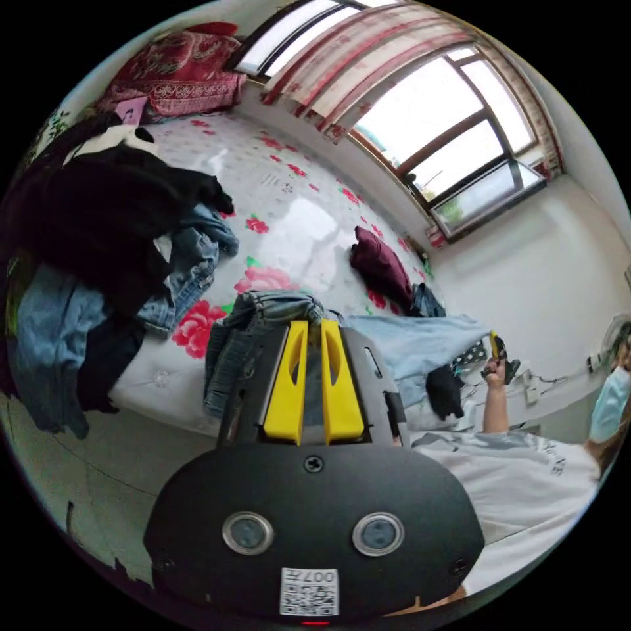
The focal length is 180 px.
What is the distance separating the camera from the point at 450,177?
52.97 inches

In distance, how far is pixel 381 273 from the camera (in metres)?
0.775

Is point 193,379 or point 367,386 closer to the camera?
point 367,386

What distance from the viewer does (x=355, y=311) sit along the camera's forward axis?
659mm

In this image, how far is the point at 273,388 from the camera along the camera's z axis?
0.249 ft

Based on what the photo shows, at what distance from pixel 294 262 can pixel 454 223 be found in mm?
1995

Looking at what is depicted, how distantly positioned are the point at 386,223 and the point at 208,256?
171.4cm

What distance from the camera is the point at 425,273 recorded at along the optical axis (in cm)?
178.0

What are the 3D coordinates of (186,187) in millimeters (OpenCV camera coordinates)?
(-230, -235, 224)

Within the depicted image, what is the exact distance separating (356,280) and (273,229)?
389 millimetres

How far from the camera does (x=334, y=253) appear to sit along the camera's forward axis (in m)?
0.735

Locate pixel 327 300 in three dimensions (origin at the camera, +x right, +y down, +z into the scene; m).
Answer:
(0.031, -0.069, 0.592)

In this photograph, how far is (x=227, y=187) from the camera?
508 millimetres

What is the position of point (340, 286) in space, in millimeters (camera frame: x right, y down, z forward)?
(86, -127, 669)

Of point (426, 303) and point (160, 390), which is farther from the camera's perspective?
point (426, 303)

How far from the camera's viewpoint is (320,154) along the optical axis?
1.207m

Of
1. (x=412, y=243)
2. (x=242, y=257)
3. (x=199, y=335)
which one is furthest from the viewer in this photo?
(x=412, y=243)

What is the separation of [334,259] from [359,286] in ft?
0.498

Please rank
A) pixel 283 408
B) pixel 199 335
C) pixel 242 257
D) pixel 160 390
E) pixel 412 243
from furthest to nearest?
1. pixel 412 243
2. pixel 242 257
3. pixel 199 335
4. pixel 160 390
5. pixel 283 408

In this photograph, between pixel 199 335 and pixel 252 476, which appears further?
pixel 199 335

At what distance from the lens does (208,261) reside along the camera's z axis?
340 millimetres

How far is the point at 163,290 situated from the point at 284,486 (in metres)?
0.367

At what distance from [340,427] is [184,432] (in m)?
0.364
